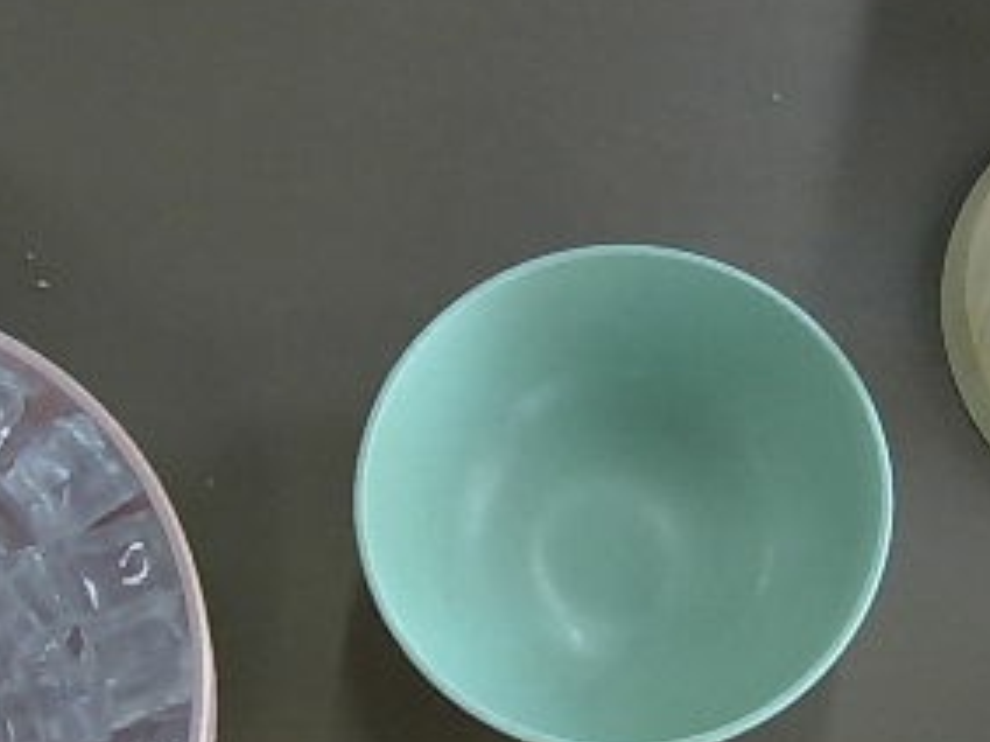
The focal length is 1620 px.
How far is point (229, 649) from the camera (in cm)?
45.2
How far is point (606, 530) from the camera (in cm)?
44.7
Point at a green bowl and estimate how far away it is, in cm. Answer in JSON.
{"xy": [620, 484], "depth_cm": 44.9}
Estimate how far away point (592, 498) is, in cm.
44.9
